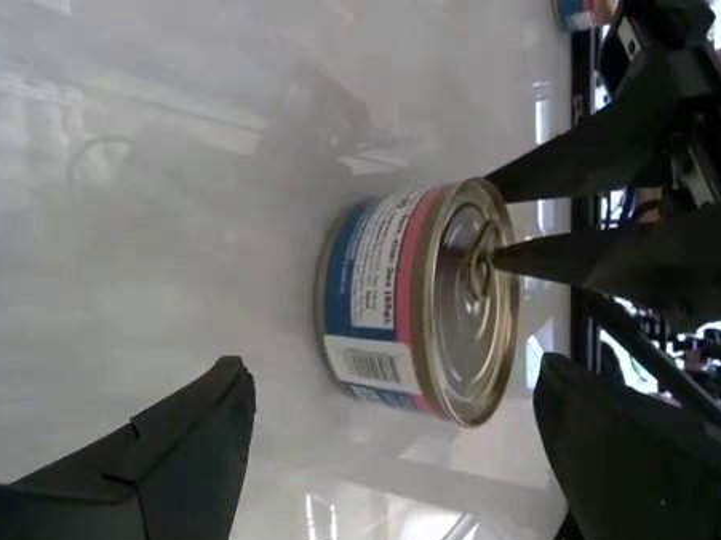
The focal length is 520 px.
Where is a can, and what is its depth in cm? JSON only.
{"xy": [416, 305], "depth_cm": 14.9}
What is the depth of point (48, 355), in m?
0.101
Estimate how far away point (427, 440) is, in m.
0.245
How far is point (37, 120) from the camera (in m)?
0.098
